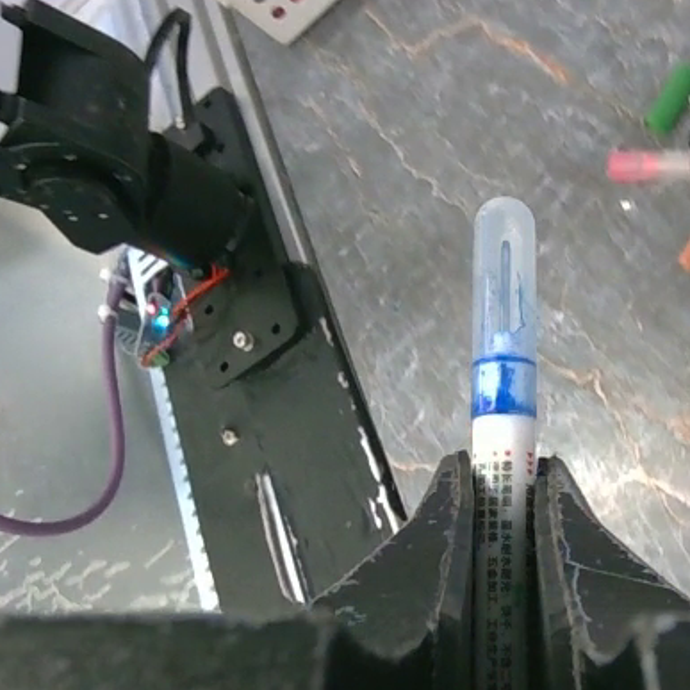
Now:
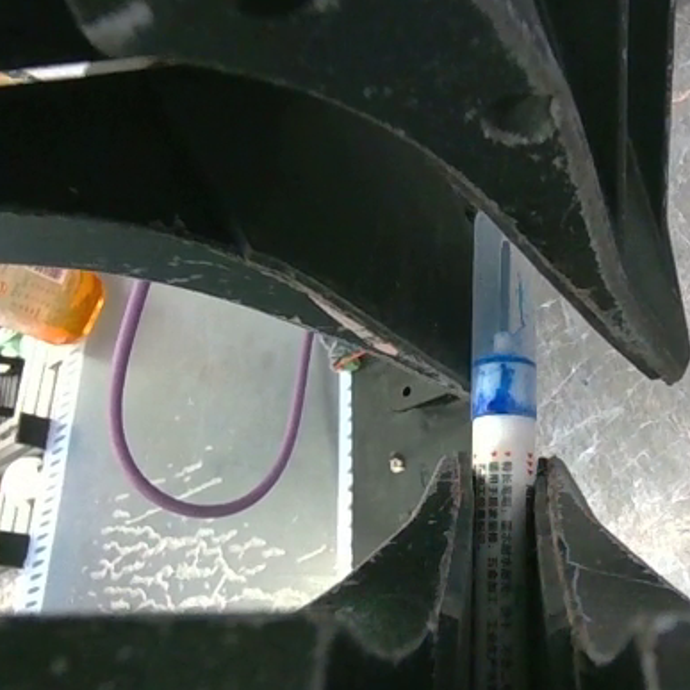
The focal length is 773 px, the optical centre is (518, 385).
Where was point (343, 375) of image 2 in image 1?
[154, 373]
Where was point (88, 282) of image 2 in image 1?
out of view
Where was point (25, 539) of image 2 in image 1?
out of view
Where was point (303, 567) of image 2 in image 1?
[154, 571]
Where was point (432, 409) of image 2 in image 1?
[253, 376]
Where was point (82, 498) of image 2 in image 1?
out of view
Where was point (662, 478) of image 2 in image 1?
hidden
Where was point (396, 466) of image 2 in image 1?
[229, 438]
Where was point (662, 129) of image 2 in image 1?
moved
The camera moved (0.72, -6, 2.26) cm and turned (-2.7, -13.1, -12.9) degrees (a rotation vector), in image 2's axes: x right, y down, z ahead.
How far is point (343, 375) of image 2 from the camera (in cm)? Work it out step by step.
Match in image 1: (154, 373)
Lens distortion: small
Corrected for the turn = (154, 373) rotated by (2.7, 13.1, 12.9) degrees = (364, 282)
Shift in y = 282 − 375 = -93 px
Pixels from centre = 282 − 385 = -103 px
Depth = (focal length × move down − pixels from centre × move ahead) / shift = (773 × (-6) − (-103) × 2.26) / (-93) = (-4638 − (-232.78)) / (-93) = -4405.22 / (-93) = 47.4 cm
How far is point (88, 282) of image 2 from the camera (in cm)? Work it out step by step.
Match in image 1: out of view, so can't triangulate
Estimated depth ≈ 69.4 cm
